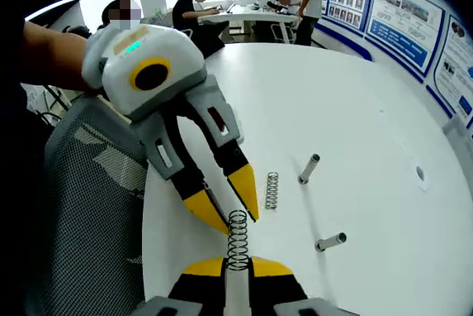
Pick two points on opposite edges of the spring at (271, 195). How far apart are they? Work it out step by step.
Real size ≈ 5.4 cm
Opposite edges: (270, 209), (273, 172)
Size in pixels = √((273 − 270)² + (209 − 172)²) = 37 px
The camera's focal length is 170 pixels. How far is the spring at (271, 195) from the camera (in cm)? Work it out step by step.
Depth = focal length × real size / size in pixels = 170 × 5.4 / 37 = 24.8 cm
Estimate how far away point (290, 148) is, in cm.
28.0
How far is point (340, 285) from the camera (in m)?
0.168
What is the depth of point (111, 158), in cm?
22.4
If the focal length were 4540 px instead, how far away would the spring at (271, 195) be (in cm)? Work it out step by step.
Depth = focal length × real size / size in pixels = 4540 × 5.4 / 37 = 662.6 cm
